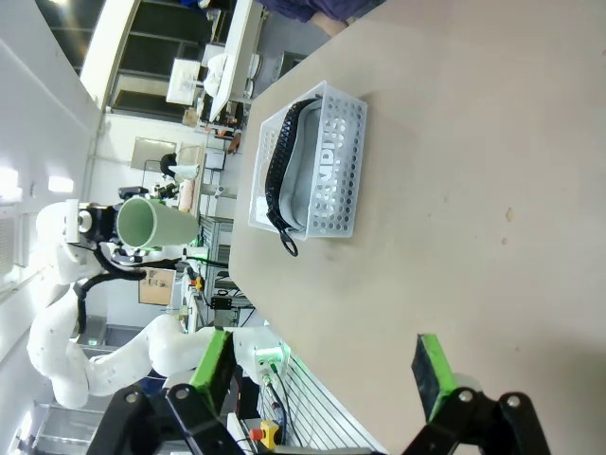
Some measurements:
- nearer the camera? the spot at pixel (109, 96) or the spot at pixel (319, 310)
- the spot at pixel (319, 310)
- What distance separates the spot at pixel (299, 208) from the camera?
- 18.3 in
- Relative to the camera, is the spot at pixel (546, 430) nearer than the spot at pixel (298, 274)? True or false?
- true
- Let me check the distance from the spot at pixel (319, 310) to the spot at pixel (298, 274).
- 4.2 in
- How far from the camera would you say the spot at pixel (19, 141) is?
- 84.8 in
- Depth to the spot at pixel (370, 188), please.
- 17.3 in
